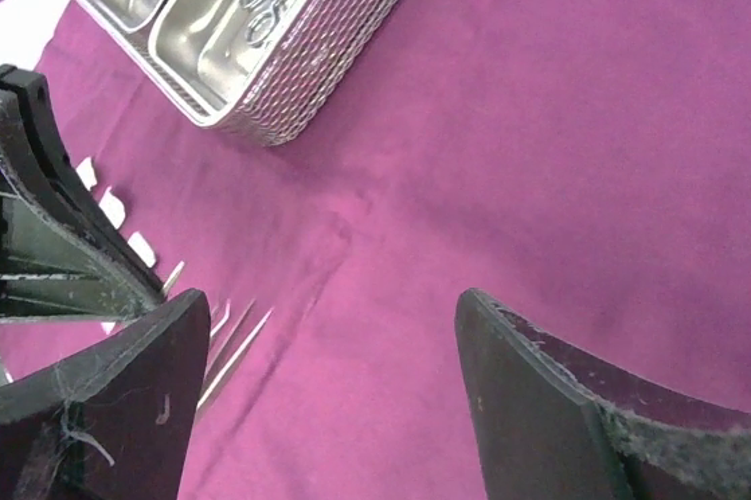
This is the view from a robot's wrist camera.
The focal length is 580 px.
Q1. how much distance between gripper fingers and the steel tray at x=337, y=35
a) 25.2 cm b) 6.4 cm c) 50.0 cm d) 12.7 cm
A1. a

